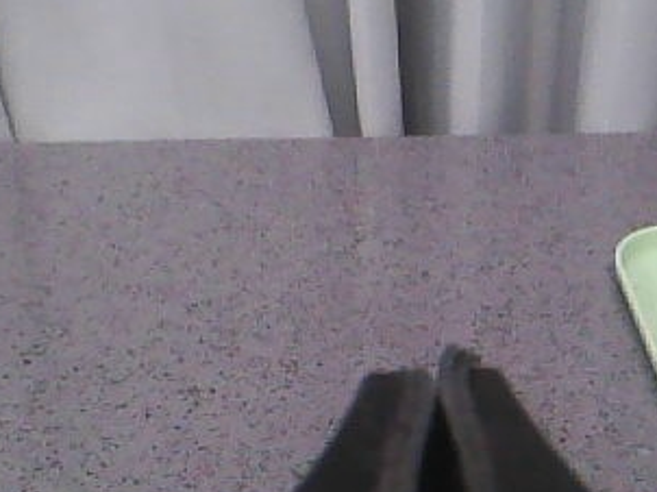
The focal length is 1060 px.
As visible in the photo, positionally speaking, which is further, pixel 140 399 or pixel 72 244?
pixel 72 244

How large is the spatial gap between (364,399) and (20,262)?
0.476 meters

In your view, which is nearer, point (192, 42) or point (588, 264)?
point (588, 264)

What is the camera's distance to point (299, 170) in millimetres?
636

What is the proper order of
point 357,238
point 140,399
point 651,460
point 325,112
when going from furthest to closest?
point 325,112
point 357,238
point 140,399
point 651,460

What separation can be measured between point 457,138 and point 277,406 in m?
0.272

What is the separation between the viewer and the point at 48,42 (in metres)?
0.652

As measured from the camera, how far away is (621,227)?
0.565 metres

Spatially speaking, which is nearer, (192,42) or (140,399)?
(140,399)

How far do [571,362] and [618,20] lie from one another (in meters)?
0.262

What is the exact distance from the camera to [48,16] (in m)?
0.643

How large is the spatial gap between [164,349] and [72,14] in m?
0.248

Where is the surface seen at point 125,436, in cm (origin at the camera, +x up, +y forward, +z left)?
(-7.6, 44.4, 8.1)

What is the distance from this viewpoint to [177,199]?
0.610 meters

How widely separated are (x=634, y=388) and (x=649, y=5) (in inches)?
11.06

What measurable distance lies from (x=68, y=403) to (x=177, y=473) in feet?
0.224

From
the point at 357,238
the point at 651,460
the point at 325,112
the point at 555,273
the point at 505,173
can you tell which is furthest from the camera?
the point at 325,112

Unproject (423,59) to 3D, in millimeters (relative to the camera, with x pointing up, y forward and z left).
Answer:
(118, 668, -60)

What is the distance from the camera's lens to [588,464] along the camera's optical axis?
41.4 cm

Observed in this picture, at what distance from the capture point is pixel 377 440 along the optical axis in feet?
0.332

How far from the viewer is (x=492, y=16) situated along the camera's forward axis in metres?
0.639

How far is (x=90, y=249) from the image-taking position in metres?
0.569

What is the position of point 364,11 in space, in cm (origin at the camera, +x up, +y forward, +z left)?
(13.9, 63.0, -2.1)
